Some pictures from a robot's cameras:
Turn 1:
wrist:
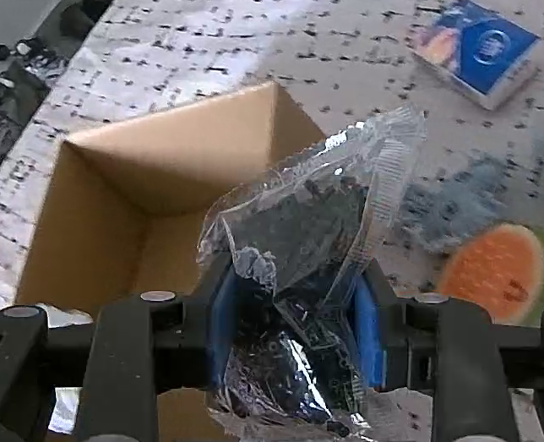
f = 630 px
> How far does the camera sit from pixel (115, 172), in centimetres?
It's about 39.6cm away.
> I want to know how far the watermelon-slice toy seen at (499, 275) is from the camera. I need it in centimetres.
Roughly 27.4cm.
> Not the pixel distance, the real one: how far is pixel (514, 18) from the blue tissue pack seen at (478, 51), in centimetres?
It comes to 5.4cm.
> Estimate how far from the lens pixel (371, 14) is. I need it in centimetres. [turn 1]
Somewhere near 44.4cm.
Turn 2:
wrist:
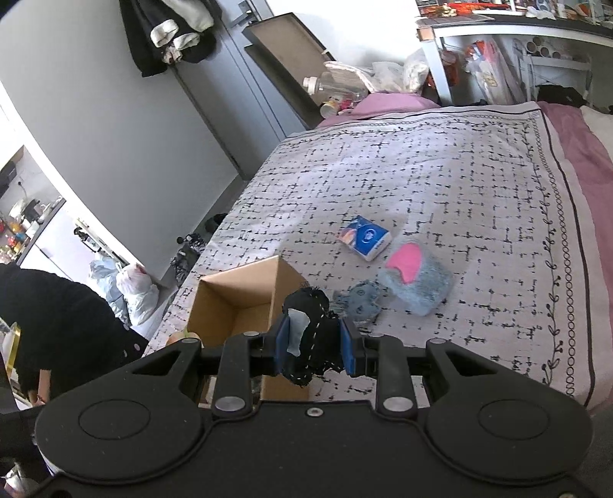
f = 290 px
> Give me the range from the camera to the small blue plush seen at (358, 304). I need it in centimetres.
35.5cm or so.
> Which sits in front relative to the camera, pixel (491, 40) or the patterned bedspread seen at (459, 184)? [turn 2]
The closer one is the patterned bedspread seen at (459, 184).
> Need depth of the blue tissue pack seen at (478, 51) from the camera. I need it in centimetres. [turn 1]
It's 35.0cm away.
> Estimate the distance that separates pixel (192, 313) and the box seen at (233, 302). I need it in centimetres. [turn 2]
Looks like 8.4cm.
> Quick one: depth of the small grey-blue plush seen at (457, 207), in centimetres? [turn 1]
30.5cm or so.
